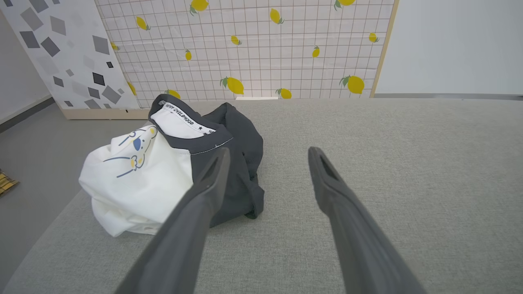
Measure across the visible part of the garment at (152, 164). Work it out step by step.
True span ≈ 18.9 cm
Edges: (80, 174), (262, 150)
Span in pixels = √((262 − 80)² + (174 − 150)²) = 184 px
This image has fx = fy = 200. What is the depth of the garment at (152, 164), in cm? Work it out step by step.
Distance from the camera = focal length × true span ÷ span in pixels = 200 × 18.9 ÷ 184 = 20.5 cm
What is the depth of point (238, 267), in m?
0.20
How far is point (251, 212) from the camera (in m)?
0.23
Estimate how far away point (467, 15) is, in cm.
86.3
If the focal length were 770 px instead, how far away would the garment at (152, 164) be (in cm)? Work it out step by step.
Distance from the camera = focal length × true span ÷ span in pixels = 770 × 18.9 ÷ 184 = 79.1 cm
